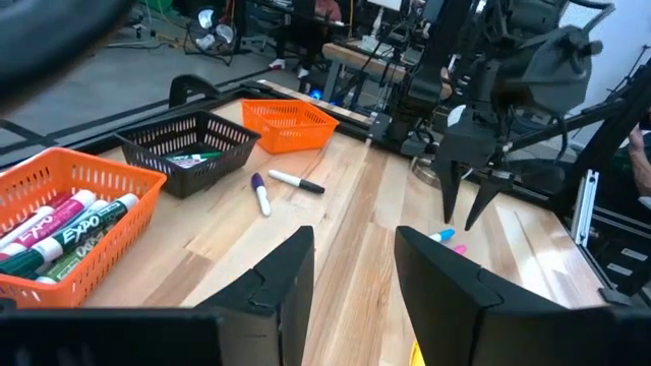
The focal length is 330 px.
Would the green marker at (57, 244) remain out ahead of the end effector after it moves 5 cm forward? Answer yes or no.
Yes
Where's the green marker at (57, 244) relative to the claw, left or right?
Left
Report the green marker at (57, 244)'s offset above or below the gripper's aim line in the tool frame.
Down 7.6 cm
